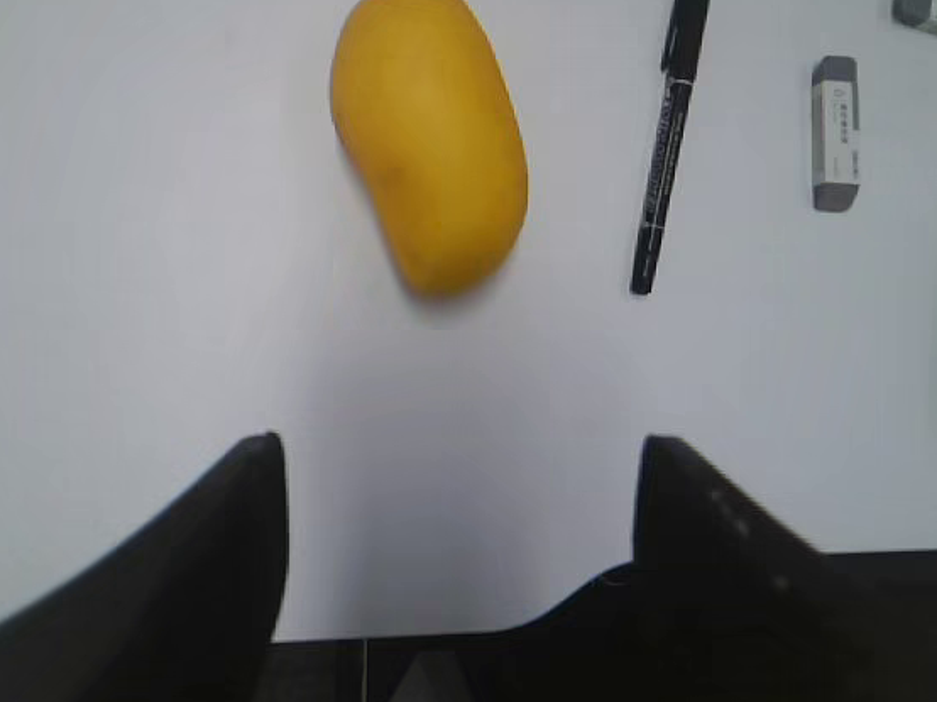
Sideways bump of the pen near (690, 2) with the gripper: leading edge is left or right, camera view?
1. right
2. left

1.

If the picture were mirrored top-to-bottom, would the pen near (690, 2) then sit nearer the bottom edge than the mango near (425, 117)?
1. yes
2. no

1.

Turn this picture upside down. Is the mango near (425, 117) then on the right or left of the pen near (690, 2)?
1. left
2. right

2.

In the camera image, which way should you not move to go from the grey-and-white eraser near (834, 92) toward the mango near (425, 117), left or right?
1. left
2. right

2.

